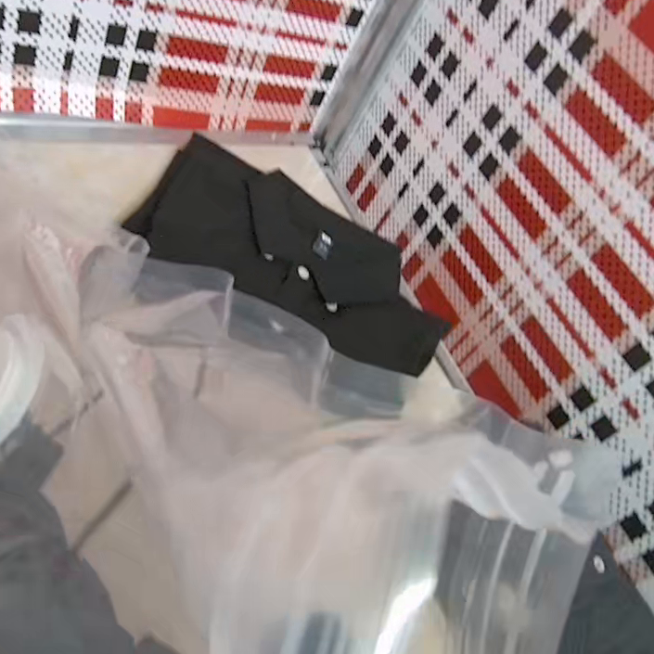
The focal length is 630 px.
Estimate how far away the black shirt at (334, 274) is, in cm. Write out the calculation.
Real span ≈ 30.4 cm
Edge pixels: (157, 184), (446, 332)
Span in pixels = √((446 − 157)² + (332 − 184)²) = 325 px
Distance from the camera = focal length × real span / span in pixels = 630 × 30.4 / 325 = 58.9 cm
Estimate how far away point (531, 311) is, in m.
0.627
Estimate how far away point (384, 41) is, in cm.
70.8
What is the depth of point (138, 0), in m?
0.586
